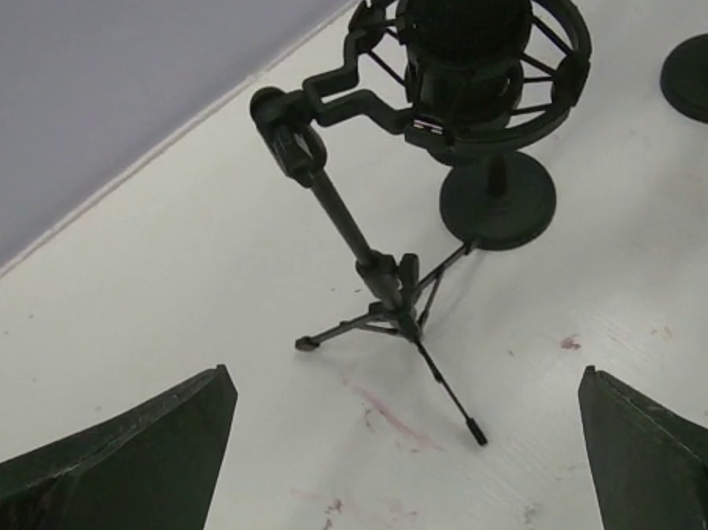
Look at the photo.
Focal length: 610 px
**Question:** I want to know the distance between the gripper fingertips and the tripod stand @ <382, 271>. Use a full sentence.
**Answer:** The tripod stand @ <382, 271> is located 26.5 cm from the end effector's fingertips.

